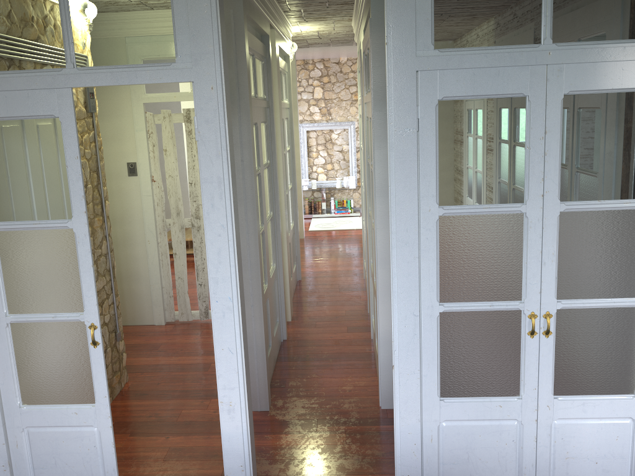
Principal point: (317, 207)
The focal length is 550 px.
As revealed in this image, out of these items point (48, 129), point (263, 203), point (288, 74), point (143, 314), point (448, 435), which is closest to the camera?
point (48, 129)

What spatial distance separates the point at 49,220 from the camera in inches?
95.3

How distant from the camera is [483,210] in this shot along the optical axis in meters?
2.31

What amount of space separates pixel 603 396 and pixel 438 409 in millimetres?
728

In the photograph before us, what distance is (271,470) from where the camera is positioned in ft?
10.4

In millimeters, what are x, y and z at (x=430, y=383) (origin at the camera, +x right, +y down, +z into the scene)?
(504, 791, 2458)

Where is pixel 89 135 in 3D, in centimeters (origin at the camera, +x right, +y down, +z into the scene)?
(-159, -50, 383)

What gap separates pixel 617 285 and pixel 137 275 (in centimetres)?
435

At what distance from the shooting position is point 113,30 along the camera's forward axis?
226 centimetres

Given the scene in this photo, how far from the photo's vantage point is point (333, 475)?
3.11 meters

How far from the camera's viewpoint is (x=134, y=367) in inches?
180

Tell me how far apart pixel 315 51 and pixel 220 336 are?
7.29m

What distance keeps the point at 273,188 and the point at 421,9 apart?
8.93 ft

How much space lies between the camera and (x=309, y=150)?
10.7 meters

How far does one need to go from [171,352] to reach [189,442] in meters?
1.45

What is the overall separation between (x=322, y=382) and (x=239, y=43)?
8.31 feet

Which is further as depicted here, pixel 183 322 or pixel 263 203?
pixel 183 322

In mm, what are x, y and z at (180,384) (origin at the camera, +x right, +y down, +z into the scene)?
(-1058, 1373, 4250)

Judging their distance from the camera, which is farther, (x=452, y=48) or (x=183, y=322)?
(x=183, y=322)

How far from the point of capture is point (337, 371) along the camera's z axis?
4346mm

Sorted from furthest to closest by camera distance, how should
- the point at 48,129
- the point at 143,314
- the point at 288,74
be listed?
the point at 288,74, the point at 143,314, the point at 48,129

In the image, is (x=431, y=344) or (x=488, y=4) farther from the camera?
(x=431, y=344)

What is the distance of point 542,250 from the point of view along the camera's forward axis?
7.65 ft
